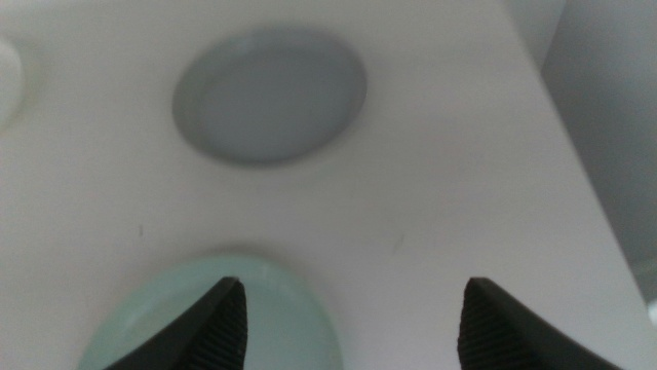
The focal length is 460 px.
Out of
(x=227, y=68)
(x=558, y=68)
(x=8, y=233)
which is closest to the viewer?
(x=8, y=233)

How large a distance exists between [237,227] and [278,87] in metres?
0.15

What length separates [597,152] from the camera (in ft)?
2.20

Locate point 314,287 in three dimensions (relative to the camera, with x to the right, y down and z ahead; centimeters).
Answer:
(-1.1, 7.9, 35.4)

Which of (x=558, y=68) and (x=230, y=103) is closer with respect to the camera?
(x=230, y=103)

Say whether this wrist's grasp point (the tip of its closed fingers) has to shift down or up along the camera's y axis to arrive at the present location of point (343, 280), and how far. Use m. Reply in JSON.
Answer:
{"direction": "down", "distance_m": 0.042}

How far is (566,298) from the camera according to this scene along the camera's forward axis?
1.107ft

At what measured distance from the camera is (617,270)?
13.54 inches

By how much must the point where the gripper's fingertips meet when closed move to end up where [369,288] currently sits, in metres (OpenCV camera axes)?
(0.024, 0.048, 0.234)

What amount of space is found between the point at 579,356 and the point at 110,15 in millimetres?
564

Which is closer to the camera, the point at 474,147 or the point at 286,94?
the point at 474,147

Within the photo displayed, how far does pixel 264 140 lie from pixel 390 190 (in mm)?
125

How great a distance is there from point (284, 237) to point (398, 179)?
0.11 metres

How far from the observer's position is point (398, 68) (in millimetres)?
451

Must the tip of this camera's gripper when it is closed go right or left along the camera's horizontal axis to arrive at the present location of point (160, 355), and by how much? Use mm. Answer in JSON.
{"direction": "left", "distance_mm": 35}

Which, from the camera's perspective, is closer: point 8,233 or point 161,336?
point 161,336

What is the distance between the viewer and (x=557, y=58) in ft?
2.42

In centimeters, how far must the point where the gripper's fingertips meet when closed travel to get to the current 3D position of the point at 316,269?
24.7

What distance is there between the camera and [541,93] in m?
0.42

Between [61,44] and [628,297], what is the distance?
583 mm

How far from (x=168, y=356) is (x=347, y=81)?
394 millimetres

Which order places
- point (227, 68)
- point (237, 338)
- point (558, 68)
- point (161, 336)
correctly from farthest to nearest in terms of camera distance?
point (558, 68)
point (227, 68)
point (237, 338)
point (161, 336)

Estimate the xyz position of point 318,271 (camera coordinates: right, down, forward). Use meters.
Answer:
(-0.008, 0.068, 0.361)

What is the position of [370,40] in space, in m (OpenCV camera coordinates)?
(0.041, -0.144, 0.468)

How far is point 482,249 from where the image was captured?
35.9cm

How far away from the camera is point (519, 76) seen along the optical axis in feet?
1.42

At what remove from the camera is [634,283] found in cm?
33.9
